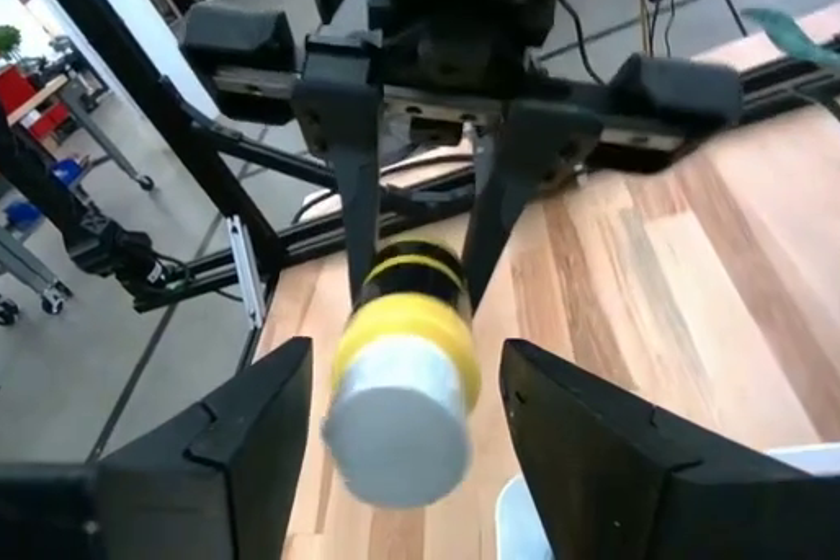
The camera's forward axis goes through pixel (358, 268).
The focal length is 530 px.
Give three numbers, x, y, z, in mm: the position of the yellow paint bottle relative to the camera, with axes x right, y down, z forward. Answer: 8, 18, 90
